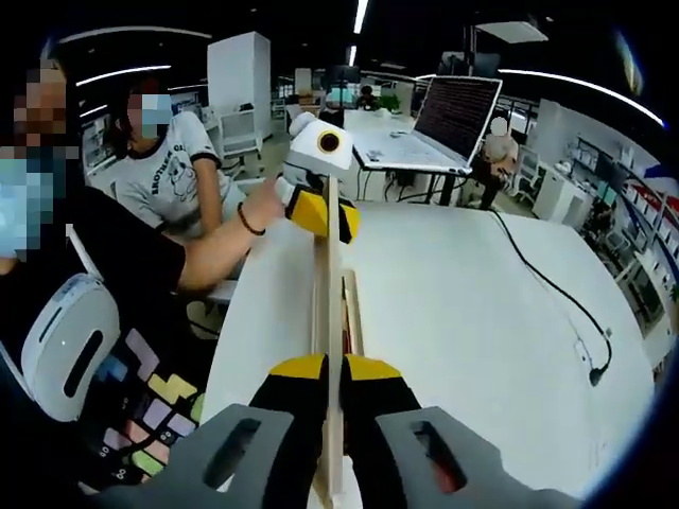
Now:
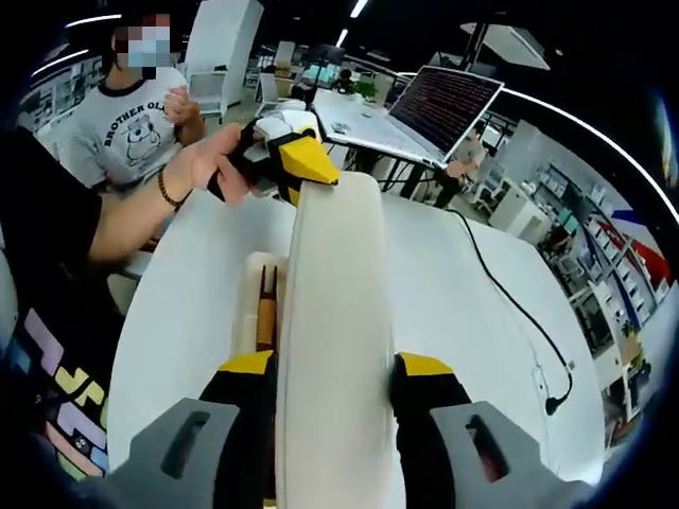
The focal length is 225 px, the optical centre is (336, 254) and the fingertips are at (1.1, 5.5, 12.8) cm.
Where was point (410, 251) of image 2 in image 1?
[450, 253]
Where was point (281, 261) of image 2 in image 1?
[347, 273]
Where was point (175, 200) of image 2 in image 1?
[259, 231]
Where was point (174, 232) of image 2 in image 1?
[255, 260]
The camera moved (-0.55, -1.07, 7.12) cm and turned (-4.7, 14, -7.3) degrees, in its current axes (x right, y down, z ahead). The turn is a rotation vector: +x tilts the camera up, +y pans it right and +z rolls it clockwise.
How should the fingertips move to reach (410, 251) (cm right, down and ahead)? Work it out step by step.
In image 1: (450, 253)
Lens distortion: too large to triangulate
Depth ≈ 35.4 cm
Right of the camera ≈ 12.0 cm
Down from the camera ≈ -0.4 cm
Offset = (right, down, depth) - fingertips = (12.0, -0.4, 35.4) - (1.1, 5.5, 12.8) = (10.9, -5.9, 22.6) cm
Between the fingers? no
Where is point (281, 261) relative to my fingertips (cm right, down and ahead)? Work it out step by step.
In image 1: (347, 273)
Lens distortion: small
With the camera's turn undone = (347, 273) rotated by (4.7, -14, 7.3) degrees = (290, 252)
Disparity in x = 290 - 281 = 9 px, too small to triangulate
Depth ≈ 24.6 cm
Right of the camera ≈ -6.2 cm
Down from the camera ≈ 0.8 cm
Offset = (right, down, depth) - fingertips = (-6.2, 0.8, 24.6) - (1.1, 5.5, 12.8) = (-7.3, -4.7, 11.8) cm
Between the fingers? no
